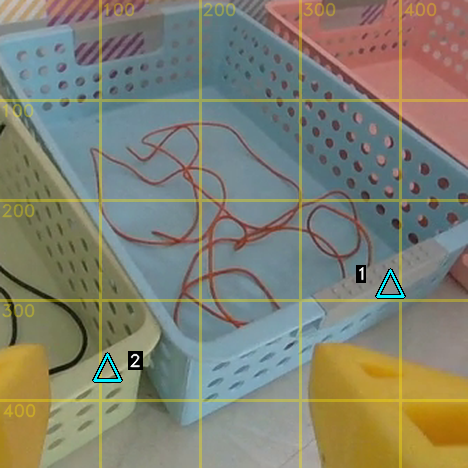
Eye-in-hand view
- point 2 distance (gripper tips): 0.12m.
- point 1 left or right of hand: Right.
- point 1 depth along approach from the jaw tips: 0.13m.
